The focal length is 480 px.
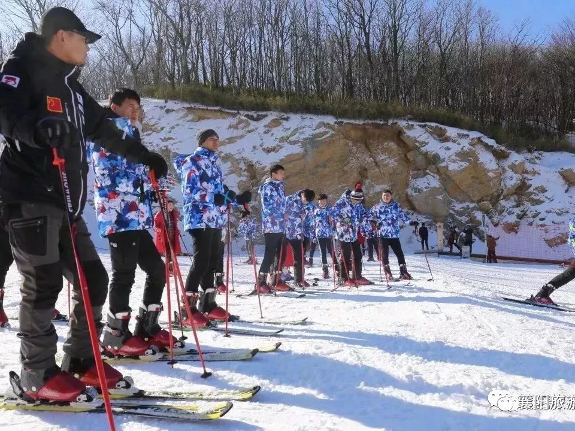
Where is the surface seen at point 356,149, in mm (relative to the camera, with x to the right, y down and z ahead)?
(3437, -3265, 23809)

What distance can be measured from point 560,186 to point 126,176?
83.8ft

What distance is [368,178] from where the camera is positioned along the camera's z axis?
2371 cm

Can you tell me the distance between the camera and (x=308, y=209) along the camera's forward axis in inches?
487

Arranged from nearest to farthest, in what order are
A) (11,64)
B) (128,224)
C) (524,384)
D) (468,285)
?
1. (11,64)
2. (524,384)
3. (128,224)
4. (468,285)

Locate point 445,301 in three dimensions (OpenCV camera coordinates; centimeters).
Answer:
(192, 105, 581)

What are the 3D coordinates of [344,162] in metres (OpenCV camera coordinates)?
(2.80, -2.60, 23.42)

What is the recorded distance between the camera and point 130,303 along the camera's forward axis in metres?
6.19

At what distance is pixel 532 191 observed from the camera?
24.1m

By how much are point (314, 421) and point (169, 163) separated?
21.2 m

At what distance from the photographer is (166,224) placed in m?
3.47

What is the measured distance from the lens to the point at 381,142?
24.1 meters

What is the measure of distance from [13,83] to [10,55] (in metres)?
0.22

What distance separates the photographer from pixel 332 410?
2.34 meters

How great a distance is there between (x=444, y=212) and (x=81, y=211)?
74.9ft

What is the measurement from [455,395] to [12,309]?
5181 mm

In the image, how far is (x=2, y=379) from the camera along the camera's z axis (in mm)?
2824

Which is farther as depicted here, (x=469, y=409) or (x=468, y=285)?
(x=468, y=285)

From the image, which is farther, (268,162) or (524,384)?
(268,162)

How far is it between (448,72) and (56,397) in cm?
3138

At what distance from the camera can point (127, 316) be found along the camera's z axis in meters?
3.31

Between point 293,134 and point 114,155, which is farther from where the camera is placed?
point 293,134

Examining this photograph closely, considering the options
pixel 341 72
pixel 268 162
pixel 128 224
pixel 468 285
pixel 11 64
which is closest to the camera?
pixel 11 64
